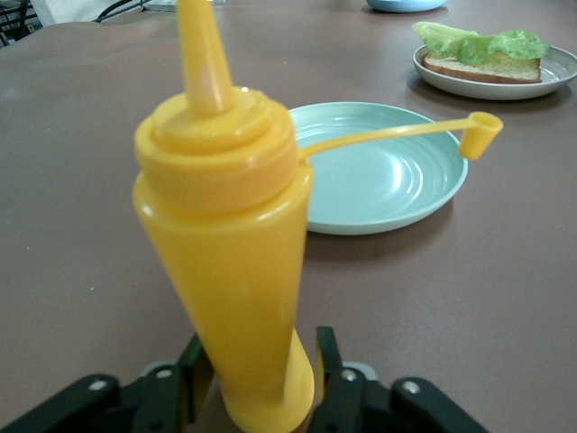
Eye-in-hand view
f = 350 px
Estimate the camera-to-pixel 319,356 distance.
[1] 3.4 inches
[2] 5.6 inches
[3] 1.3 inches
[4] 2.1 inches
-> 2
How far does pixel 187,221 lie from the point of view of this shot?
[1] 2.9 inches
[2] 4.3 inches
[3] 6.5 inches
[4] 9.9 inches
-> 1
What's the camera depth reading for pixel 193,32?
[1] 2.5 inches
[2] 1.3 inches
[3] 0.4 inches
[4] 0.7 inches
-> 1
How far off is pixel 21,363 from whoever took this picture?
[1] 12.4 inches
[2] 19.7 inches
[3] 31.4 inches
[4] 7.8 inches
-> 4
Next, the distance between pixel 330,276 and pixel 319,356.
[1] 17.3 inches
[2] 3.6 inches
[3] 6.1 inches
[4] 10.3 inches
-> 2
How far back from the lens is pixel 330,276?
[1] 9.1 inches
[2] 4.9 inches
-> 1
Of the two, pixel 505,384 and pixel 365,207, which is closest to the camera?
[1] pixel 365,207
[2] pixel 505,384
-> 2
